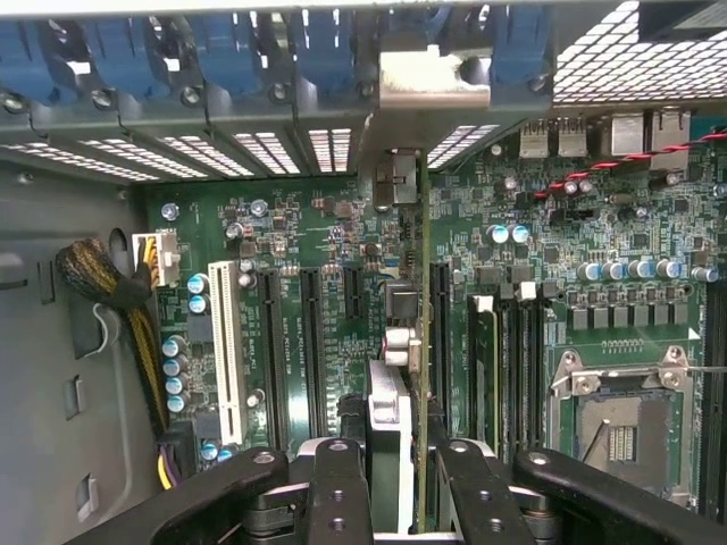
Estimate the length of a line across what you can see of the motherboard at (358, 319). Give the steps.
Real span: about 27.6 cm
Edge pixels: (159, 317), (706, 325)
Span in pixels = sqrt((706 - 159)^2 + (325 - 317)^2) = 547 px
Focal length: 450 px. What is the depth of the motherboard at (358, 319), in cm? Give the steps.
Distance = focal length * real span / span in pixels = 450 * 27.6 / 547 = 22.7 cm
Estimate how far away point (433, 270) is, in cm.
21.3
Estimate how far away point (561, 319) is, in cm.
22.4
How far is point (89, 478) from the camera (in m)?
0.165
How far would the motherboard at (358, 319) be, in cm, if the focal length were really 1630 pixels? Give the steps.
Distance = focal length * real span / span in pixels = 1630 * 27.6 / 547 = 82.2 cm
